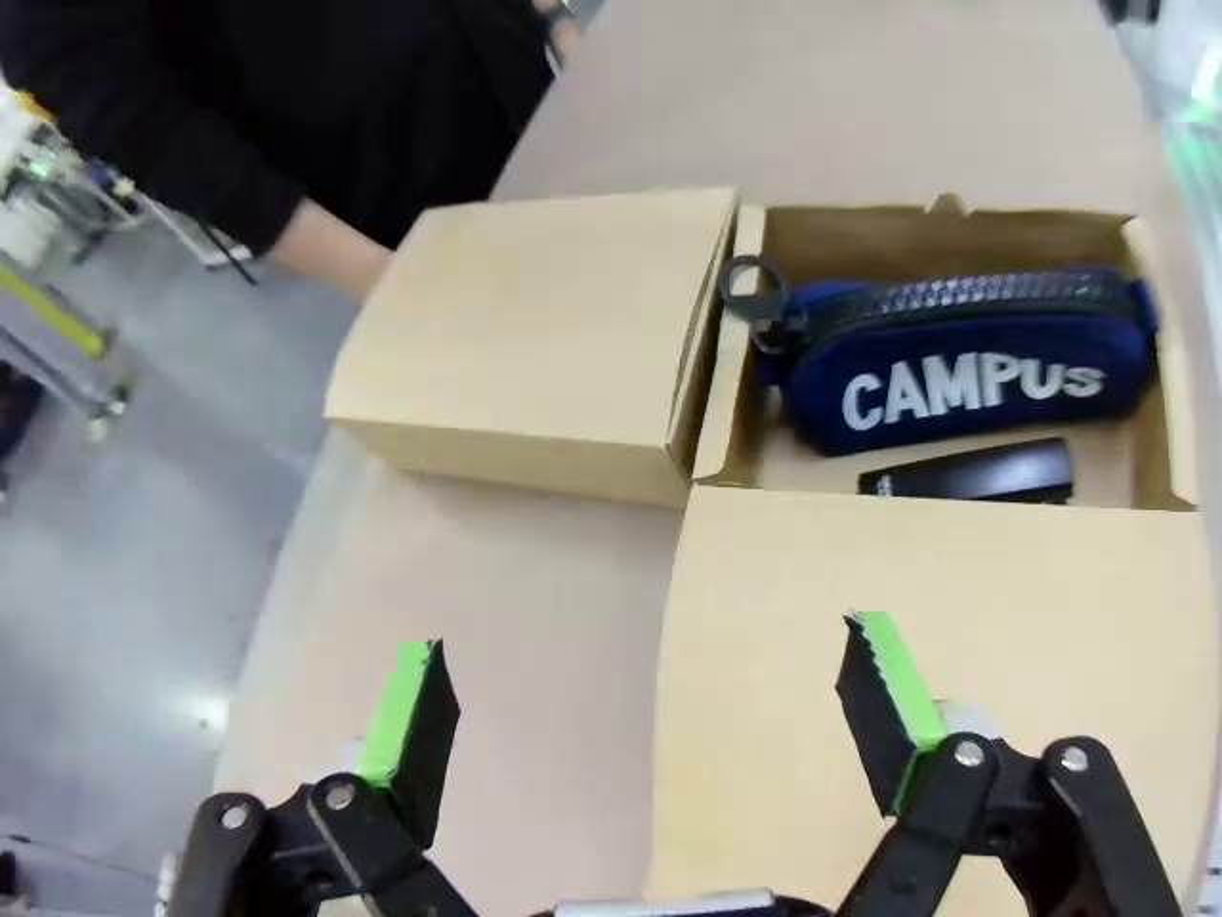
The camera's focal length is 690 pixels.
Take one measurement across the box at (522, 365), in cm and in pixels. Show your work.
Real size ≈ 19.0 cm
Opposite edges: (506, 482), (545, 202)
Size in the image = √((545 - 506)² + (482 - 202)²) = 283 px
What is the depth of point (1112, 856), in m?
0.061
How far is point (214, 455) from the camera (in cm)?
180.7
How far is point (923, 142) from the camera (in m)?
0.474
